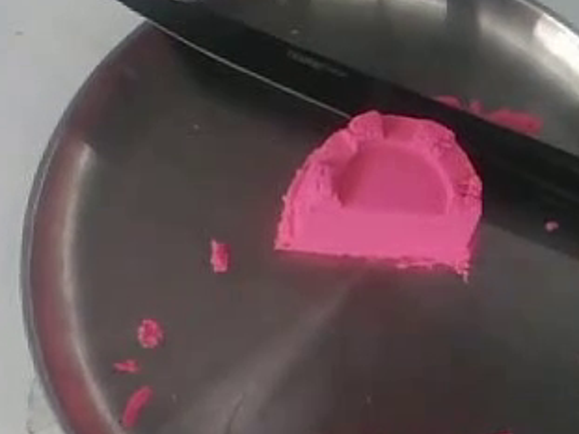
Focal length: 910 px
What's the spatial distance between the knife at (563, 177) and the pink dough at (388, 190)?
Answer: About 7.6 cm apart.
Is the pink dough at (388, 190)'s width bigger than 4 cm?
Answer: yes
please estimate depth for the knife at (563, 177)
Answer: Roughly 36.2 cm from the viewpoint.
